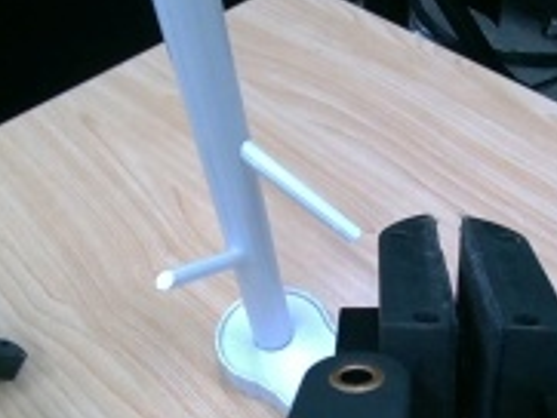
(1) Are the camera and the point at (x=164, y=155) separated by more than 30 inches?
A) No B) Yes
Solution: A
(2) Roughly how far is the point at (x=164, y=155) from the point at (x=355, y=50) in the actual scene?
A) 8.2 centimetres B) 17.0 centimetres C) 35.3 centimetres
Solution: B
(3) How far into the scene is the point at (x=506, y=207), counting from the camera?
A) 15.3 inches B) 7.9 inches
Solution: A
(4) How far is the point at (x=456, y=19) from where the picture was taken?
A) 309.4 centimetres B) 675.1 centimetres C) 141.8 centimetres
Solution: C
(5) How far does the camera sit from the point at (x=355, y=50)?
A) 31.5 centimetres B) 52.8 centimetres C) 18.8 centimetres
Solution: B
